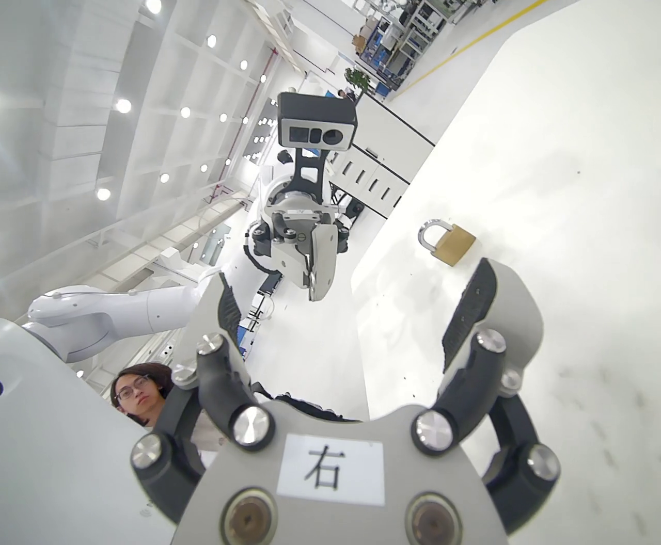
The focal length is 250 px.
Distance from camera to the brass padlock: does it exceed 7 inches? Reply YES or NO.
YES.
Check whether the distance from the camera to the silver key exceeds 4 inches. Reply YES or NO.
Not visible.
